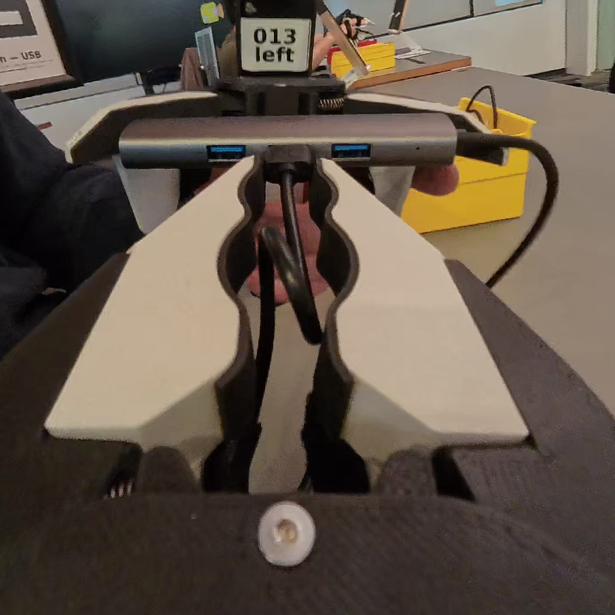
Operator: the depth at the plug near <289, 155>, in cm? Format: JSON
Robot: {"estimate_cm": 13.6}
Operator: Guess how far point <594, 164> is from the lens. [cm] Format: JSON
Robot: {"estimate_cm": 60.3}
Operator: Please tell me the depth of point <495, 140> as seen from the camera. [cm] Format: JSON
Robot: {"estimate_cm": 15.8}
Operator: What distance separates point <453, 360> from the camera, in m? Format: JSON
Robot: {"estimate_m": 0.078}
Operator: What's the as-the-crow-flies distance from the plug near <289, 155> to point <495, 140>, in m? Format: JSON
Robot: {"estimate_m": 0.075}
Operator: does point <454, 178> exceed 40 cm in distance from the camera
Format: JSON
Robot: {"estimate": false}
